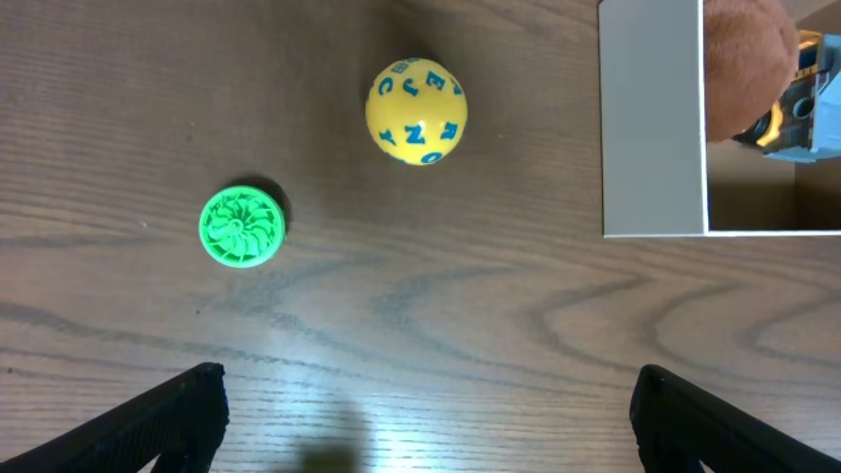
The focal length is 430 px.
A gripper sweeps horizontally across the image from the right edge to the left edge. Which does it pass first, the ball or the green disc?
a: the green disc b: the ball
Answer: b
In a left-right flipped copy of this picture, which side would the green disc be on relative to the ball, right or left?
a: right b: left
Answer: a
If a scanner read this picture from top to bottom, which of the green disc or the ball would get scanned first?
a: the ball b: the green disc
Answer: a
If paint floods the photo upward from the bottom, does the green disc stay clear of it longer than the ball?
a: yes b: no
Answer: b
